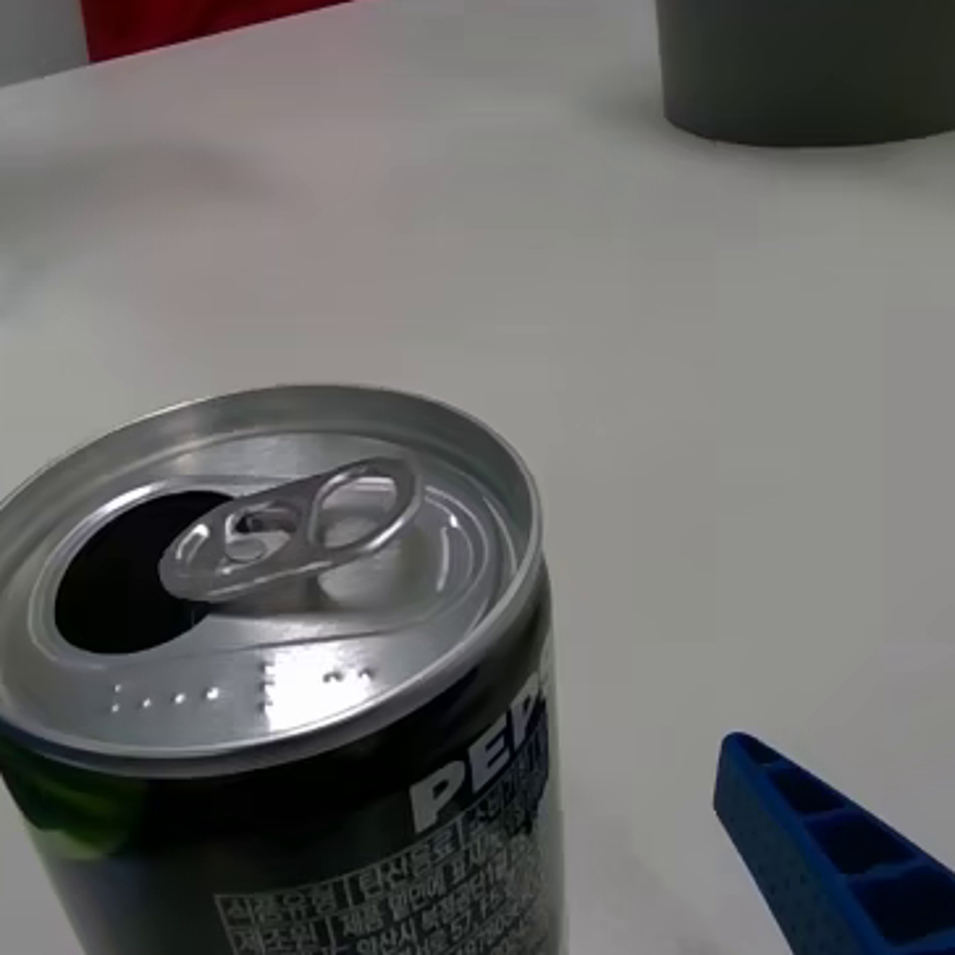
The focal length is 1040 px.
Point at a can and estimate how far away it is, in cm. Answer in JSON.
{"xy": [287, 741], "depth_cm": 7.1}
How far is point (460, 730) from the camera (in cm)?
7.6
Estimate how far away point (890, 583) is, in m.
0.219
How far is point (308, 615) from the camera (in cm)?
8.1
